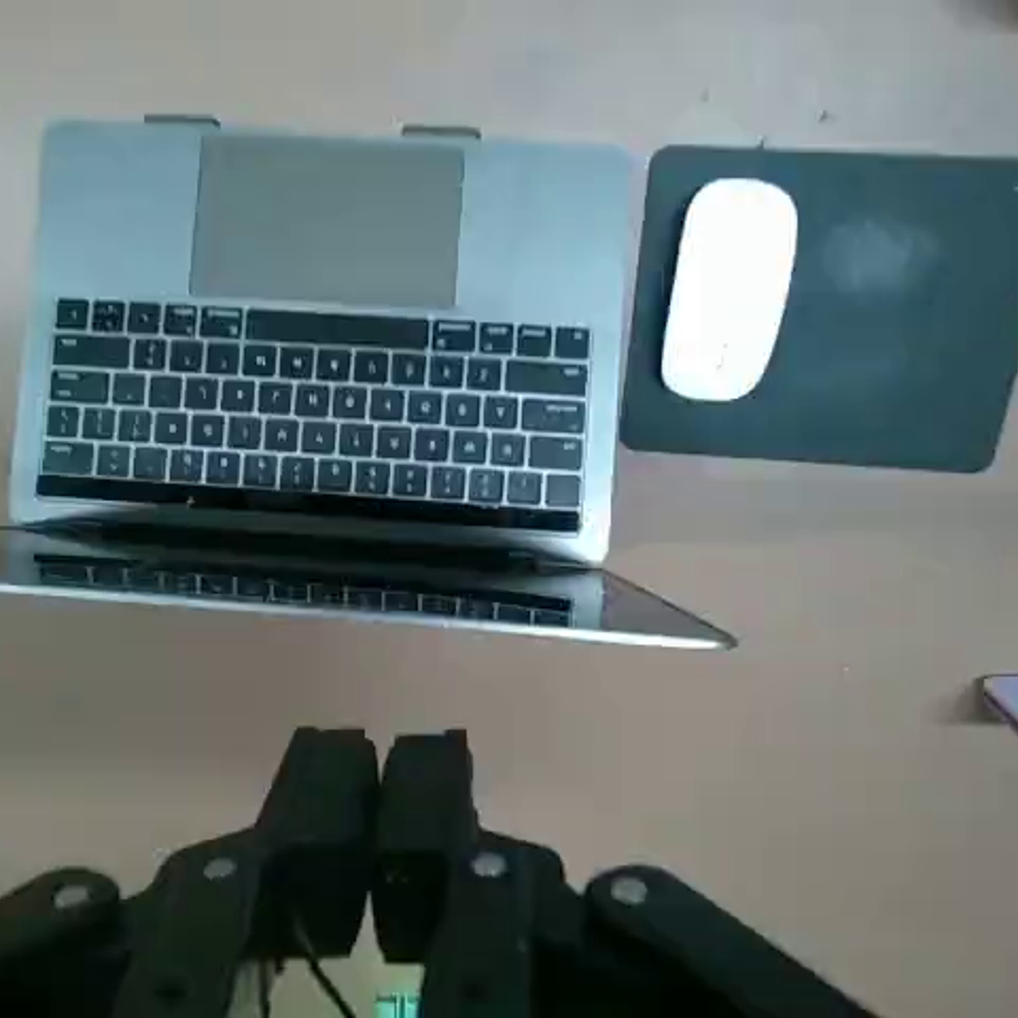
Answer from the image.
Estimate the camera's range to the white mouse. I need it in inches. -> The camera is 16.3 inches from the white mouse.
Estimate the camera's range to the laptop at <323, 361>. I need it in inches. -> The camera is 16.2 inches from the laptop at <323, 361>.
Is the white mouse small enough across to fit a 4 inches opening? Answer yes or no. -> yes
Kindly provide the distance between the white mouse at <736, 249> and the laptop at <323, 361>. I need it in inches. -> Roughly 8.5 inches in a straight line.
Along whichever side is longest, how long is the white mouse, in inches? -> About 4.4 inches, I think.
